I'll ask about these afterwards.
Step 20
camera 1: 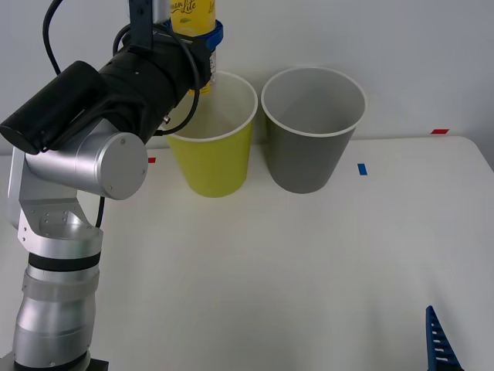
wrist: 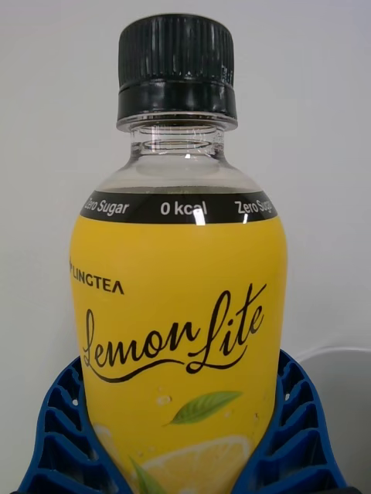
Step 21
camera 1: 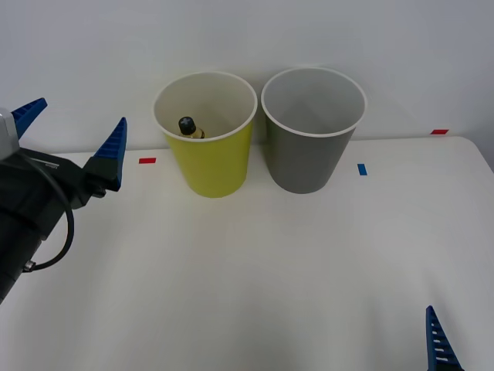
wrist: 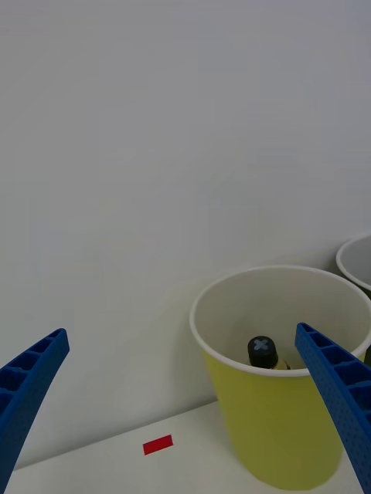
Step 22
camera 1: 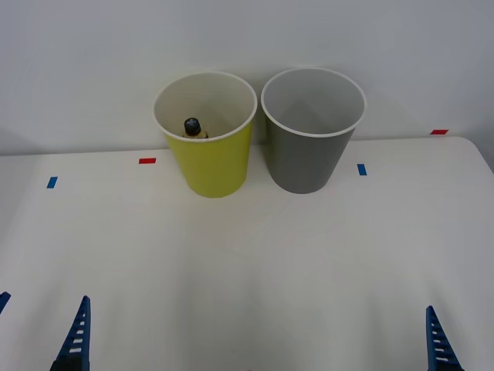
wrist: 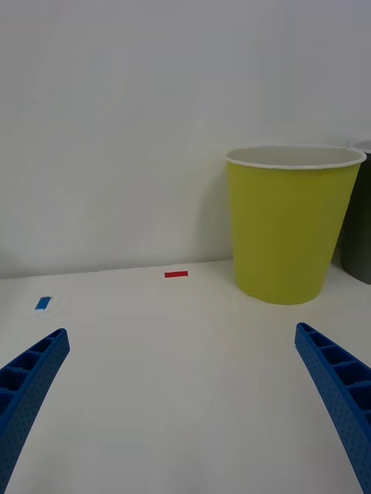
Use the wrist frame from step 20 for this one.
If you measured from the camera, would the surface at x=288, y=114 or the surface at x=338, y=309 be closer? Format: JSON {"value": "surface at x=288, y=114"}
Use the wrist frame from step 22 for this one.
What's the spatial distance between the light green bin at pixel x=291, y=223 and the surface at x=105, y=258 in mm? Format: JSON {"value_mm": 376}
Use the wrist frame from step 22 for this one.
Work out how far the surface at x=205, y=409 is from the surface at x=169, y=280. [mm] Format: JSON {"value_mm": 282}
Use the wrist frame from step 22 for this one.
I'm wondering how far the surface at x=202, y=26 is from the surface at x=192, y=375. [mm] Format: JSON {"value_mm": 510}
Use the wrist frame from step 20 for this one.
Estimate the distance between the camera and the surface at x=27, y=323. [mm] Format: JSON {"value_mm": 218}
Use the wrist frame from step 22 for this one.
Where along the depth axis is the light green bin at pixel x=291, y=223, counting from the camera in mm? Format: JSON {"value_mm": 419}
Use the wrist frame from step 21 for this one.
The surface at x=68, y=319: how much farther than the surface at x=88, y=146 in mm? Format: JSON {"value_mm": 67}
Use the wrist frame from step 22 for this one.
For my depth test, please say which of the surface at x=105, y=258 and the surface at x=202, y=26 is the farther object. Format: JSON {"value": "surface at x=105, y=258"}
